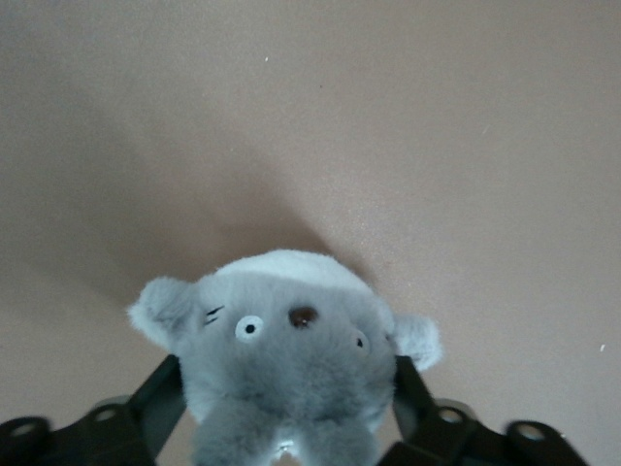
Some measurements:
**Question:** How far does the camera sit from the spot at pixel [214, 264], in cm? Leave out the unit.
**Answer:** 17.5

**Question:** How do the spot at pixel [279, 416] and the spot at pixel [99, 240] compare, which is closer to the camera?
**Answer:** spot at pixel [279, 416]

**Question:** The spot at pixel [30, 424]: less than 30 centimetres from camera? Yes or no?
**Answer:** Yes

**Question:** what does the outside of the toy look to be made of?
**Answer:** soft, fuzzy plush fabric

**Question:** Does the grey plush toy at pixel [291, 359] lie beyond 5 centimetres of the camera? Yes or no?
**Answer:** Yes

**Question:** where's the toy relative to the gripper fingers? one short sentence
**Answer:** The toy is between the two black gripper fingers.

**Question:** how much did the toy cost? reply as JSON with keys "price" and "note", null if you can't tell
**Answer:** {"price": null, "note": "can't tell the price from the photo"}

